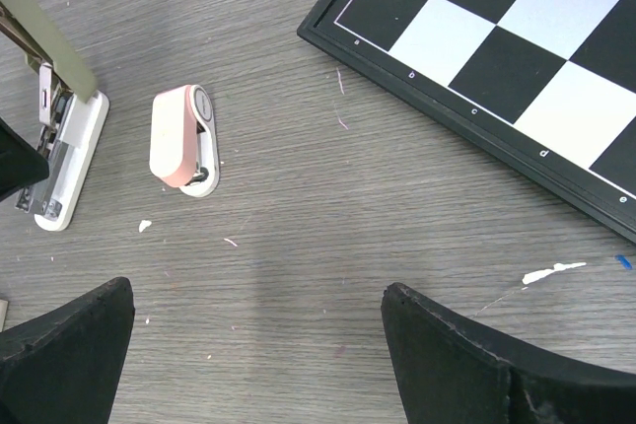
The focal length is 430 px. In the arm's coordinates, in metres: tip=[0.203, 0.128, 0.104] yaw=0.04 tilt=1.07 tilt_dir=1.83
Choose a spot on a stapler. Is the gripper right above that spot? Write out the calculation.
Stapler: at (184, 141)
Spot straight below the gripper: (324, 297)
Gap right in the picture ≈ -0.067 m
Gap up in the picture ≈ 0.086 m
Picture right, in the arm's axes = (cos(yaw), sin(yaw)) = (cos(0.04), sin(0.04)) = (0.999, 0.040)
Picture up, in the arm's axes = (-sin(yaw), cos(yaw)) = (-0.040, 0.999)
Move = gap right · picture right + gap up · picture up = -0.067 · (0.999, 0.040) + 0.086 · (-0.040, 0.999) = (-0.070, 0.083) m
New position = tip + move = (0.203, 0.128) + (-0.070, 0.083) = (0.133, 0.211) m
Distance to move = √((-0.070)² + 0.083²) = 0.109 m
Lined up (within 0.02 m)? 0.109 ≥ 0.02, so no
